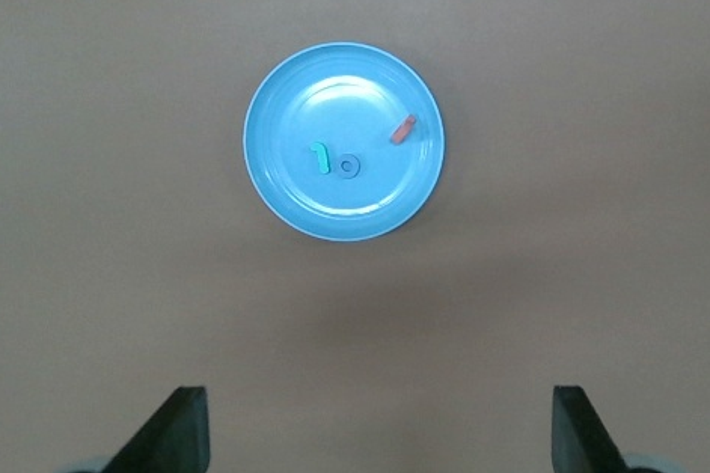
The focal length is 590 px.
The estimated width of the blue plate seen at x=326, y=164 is 20 centimeters.
